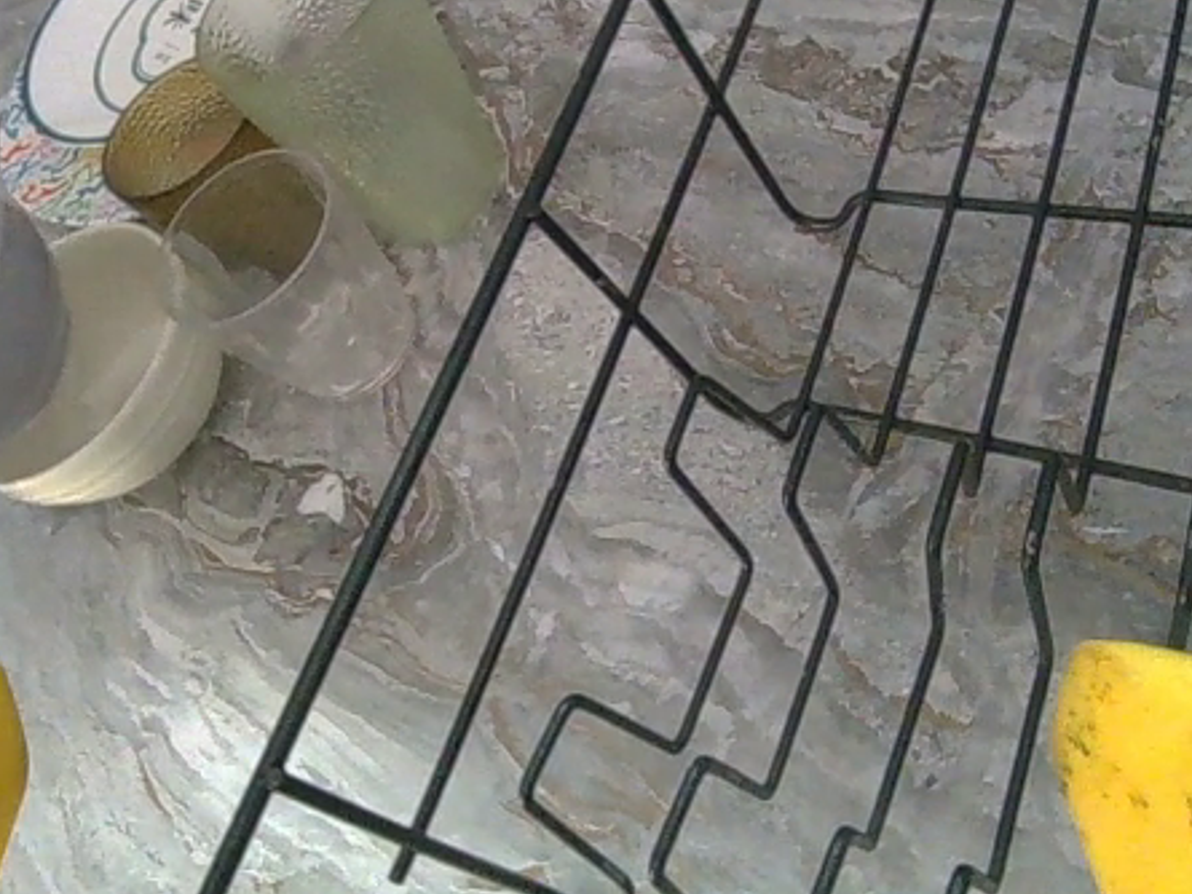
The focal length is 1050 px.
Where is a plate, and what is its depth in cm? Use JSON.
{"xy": [49, 172], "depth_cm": 54.9}
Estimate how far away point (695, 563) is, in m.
0.32
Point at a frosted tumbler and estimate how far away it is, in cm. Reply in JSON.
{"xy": [322, 41], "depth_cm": 33.6}
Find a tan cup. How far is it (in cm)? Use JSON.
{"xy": [180, 132], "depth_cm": 42.7}
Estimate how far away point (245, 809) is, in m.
0.21
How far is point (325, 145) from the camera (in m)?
0.37
